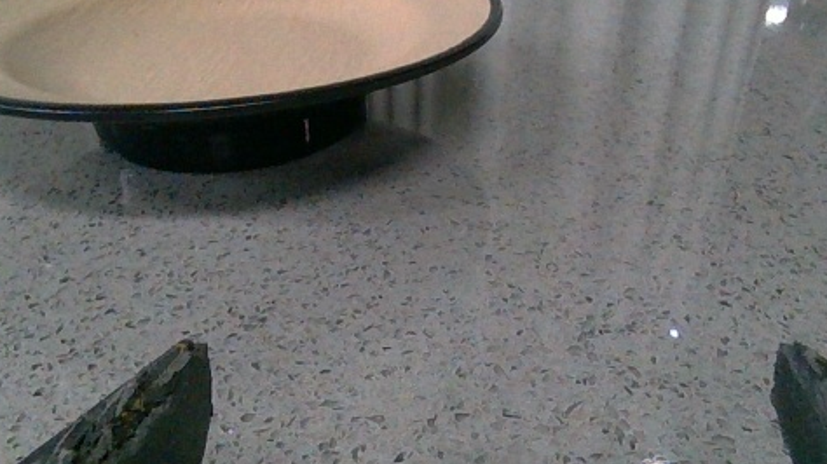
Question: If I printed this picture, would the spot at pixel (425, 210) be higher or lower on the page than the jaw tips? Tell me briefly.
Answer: The spot at pixel (425, 210) is higher in the picture.

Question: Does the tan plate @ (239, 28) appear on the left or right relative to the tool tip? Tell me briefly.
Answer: Left, no doubt.

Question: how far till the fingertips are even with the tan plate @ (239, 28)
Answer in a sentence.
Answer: The tan plate @ (239, 28) is 26.0 cm ahead.

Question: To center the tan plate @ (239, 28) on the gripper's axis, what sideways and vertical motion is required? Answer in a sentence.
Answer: Shift 9.7 cm left and 2.4 cm down.

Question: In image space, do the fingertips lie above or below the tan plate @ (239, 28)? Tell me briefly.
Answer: The fingertips appear below the tan plate @ (239, 28) in the 2D image.

